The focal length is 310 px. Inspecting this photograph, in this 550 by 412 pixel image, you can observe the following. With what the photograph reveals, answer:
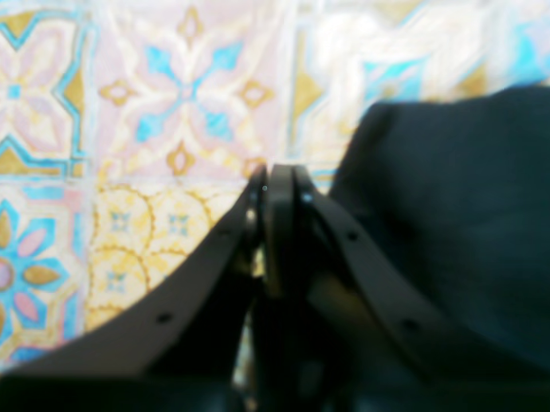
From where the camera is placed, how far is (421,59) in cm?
13.2

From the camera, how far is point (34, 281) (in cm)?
15.1

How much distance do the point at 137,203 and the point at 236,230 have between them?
81 millimetres

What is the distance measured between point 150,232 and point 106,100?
65 mm

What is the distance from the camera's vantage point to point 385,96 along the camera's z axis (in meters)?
0.134

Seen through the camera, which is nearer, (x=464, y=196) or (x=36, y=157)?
(x=464, y=196)

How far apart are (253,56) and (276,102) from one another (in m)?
0.023

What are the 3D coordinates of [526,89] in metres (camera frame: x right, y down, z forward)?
(0.102, -0.047, 0.124)

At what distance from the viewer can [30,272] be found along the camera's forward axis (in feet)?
0.498

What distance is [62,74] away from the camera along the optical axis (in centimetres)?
14.9

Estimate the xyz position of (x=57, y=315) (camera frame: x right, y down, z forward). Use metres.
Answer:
(-0.103, 0.051, 0.150)

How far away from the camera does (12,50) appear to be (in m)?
0.152

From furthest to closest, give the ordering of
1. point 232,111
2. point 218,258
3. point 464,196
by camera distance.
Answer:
1. point 232,111
2. point 464,196
3. point 218,258

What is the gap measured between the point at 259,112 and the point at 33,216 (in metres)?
0.118

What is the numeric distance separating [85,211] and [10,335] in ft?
0.238

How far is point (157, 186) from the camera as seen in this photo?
14.4cm

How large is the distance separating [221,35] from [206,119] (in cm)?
3.9

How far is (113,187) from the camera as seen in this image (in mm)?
147

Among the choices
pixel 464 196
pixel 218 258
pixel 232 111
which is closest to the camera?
pixel 218 258

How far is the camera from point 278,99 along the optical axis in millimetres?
139

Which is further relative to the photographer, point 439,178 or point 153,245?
point 153,245

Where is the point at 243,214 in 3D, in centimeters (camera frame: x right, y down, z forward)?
(-0.9, 0.2, 9.1)
